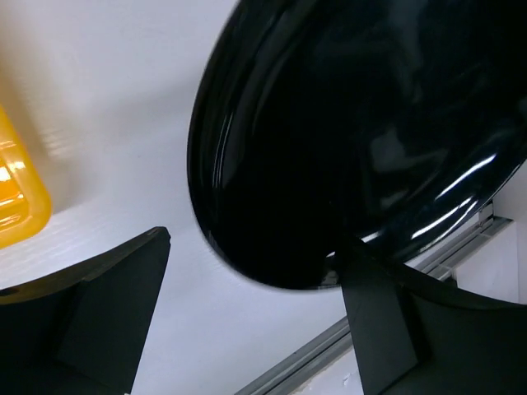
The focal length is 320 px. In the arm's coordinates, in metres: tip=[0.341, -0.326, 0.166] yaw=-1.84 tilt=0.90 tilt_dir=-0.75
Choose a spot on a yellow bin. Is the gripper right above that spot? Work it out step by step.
Yellow bin: pixel (25, 197)
Spot straight below the gripper: (168, 202)
Error right in the image ~ -0.095 m
Error up in the image ~ 0.013 m
Image right, in the arm's axes = (cos(yaw), sin(yaw)) = (cos(-1.84), sin(-1.84)) = (-0.266, -0.964)
Image up, in the arm's axes = (-sin(yaw), cos(yaw)) = (0.964, -0.266)
Move = error right * image right + error up * image up = -0.095 * (-0.266, -0.964) + 0.013 * (0.964, -0.266) = (0.038, 0.088) m
Goal = tip + move = (0.341, -0.326) + (0.038, 0.088) = (0.379, -0.238) m
Length of the move = sqrt(0.038**2 + 0.088**2) = 0.096 m
Lined up (within 0.02 m)? 0.096 >= 0.02, so no
